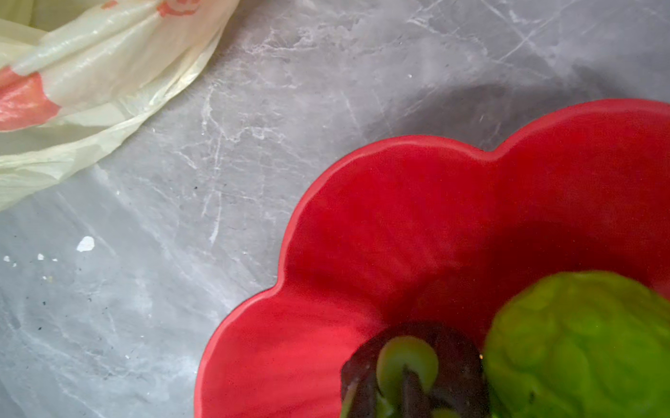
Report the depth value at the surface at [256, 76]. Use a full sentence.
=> The photo places the surface at [256, 76] at a depth of 17.4 cm.
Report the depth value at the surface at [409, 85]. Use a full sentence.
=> The photo places the surface at [409, 85] at a depth of 14.9 cm.
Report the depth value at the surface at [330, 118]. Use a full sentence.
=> The photo places the surface at [330, 118] at a depth of 16.3 cm.
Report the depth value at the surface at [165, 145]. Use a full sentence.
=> The photo places the surface at [165, 145] at a depth of 19.5 cm.
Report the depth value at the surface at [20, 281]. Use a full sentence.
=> The photo places the surface at [20, 281] at a depth of 23.6 cm.
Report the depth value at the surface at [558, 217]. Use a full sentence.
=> The photo places the surface at [558, 217] at a depth of 11.4 cm.
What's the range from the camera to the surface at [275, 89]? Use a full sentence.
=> Measured from the camera, the surface at [275, 89] is 17.1 cm away.
